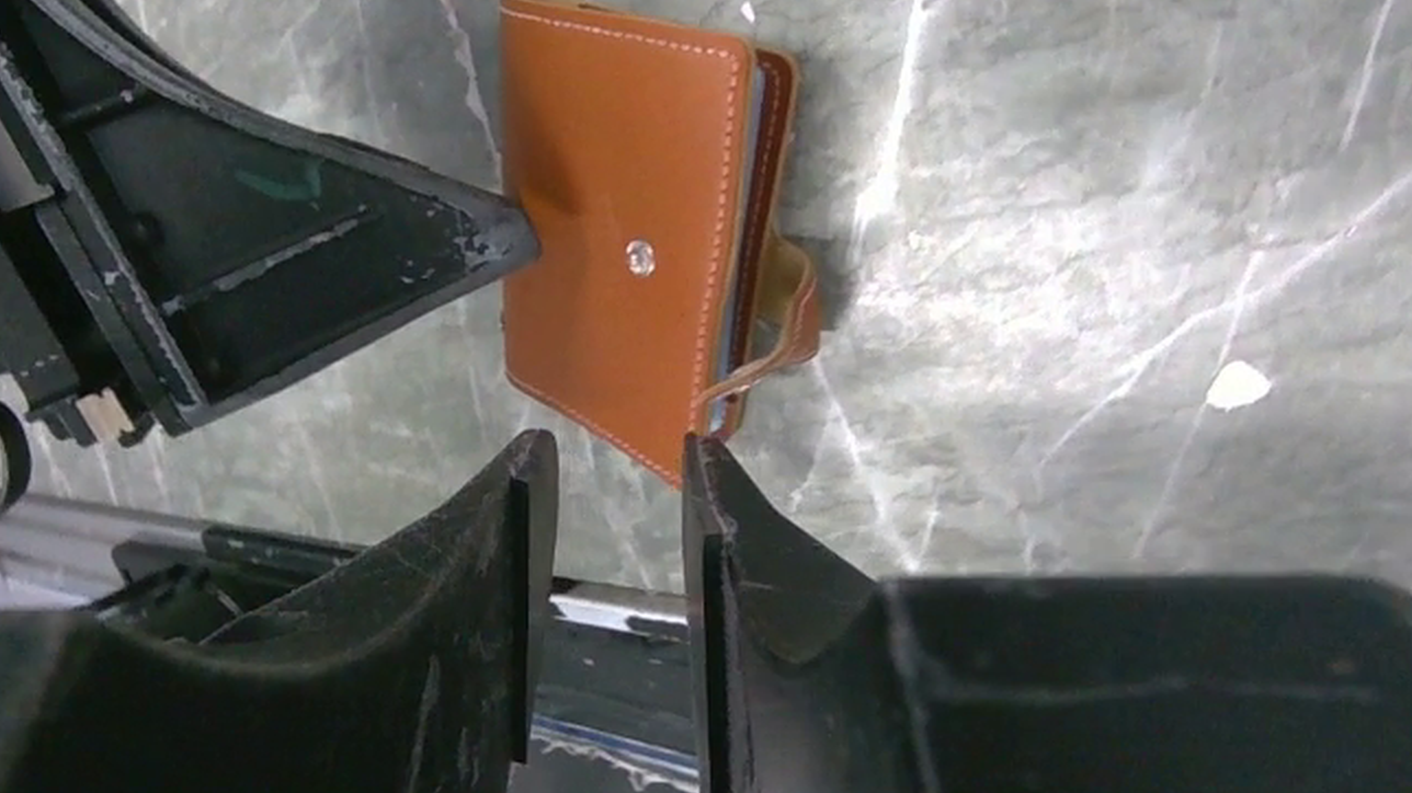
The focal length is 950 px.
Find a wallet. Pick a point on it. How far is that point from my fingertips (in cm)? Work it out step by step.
Where the fingertips would meet: at (618, 463), depth ≈ 14.9 cm
Wallet: at (647, 101), depth ≈ 20.2 cm
Forward = object depth − fingertip depth = 20.2 − 14.9 = 5.3 cm
Right of the fingertips ≈ 0.4 cm
Down from the fingertips ≈ -7.0 cm
Total distance = √(forward² + right² + down²) = √(5.3² + 0.4² + (-7.0)²) = 8.8 cm
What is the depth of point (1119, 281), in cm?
19.0
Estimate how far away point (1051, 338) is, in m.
0.202
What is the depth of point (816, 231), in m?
0.220
